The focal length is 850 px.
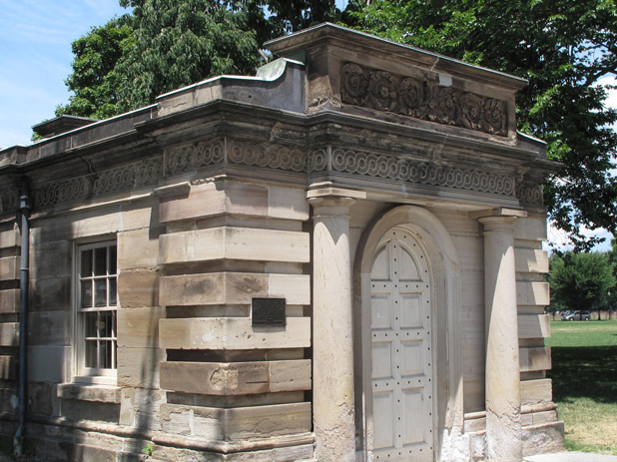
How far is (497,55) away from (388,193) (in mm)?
9690

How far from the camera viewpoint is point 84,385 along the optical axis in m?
10.7

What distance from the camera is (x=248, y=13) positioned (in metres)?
26.6

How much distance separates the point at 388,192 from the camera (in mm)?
9694

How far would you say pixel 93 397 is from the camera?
10424 millimetres

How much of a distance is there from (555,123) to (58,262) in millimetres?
11264

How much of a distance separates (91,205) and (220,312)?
3214mm

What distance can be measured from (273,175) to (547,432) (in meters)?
5.56

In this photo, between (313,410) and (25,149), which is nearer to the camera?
(313,410)

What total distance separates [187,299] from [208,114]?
76.3 inches

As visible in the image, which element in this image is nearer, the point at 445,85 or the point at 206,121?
the point at 206,121

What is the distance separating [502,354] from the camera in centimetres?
1081

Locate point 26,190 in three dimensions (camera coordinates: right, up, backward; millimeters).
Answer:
(-4026, 584, -12093)

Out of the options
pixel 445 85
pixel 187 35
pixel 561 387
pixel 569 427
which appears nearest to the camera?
pixel 445 85

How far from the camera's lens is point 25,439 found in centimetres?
1149

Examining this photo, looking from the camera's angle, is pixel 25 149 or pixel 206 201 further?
pixel 25 149

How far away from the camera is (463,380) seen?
10846 mm

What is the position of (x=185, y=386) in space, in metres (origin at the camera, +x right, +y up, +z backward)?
(-1.29, -1.63, -8.85)

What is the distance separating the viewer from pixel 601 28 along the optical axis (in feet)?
61.1

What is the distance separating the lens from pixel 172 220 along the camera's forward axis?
917cm

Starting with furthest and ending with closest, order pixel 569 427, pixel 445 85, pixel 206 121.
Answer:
1. pixel 569 427
2. pixel 445 85
3. pixel 206 121

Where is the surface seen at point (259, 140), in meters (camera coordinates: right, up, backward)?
(-0.52, 0.96, -8.91)

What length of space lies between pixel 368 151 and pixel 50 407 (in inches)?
221
